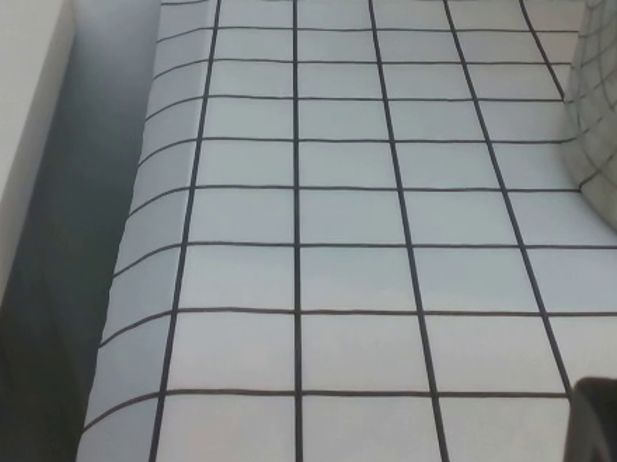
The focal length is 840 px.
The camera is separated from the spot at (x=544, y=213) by 0.390 m.
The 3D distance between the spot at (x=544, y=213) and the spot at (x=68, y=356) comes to 0.509 m.
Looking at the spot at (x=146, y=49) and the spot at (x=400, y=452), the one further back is the spot at (x=146, y=49).
